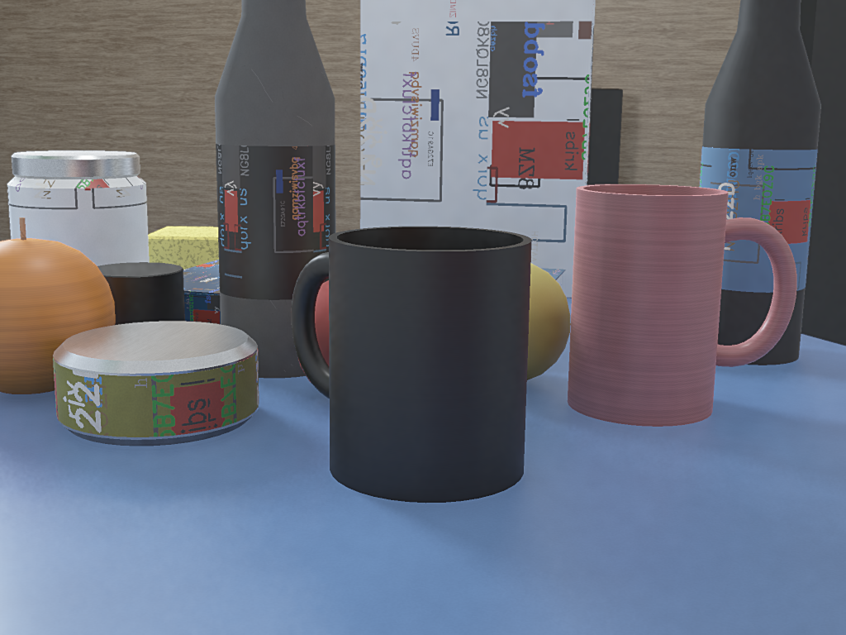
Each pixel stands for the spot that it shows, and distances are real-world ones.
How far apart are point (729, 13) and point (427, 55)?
264.0cm

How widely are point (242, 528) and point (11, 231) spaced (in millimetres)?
417

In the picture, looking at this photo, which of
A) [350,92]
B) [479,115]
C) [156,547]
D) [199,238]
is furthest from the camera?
[350,92]

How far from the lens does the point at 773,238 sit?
0.459m

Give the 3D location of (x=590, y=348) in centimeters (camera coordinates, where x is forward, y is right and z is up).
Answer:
(45.2, 7.4, -1.4)

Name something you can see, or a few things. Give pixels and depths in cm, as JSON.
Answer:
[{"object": "can", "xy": [156, 382], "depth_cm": 40.2}]

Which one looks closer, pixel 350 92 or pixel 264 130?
pixel 264 130

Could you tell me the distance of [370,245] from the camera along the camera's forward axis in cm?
39.9

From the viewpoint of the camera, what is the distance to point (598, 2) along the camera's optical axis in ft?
10.431

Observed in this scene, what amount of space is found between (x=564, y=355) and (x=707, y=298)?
141mm

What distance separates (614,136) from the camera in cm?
308.6

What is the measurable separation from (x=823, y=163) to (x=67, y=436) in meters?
2.012

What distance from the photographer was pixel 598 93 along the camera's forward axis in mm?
3037

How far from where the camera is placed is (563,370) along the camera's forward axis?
537 mm

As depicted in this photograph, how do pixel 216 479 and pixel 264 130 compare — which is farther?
pixel 264 130

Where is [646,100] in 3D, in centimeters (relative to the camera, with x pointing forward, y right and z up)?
(319.9, 69.8, 67.7)

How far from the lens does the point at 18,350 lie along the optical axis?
1.466 ft

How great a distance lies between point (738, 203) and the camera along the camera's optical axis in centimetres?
54.2
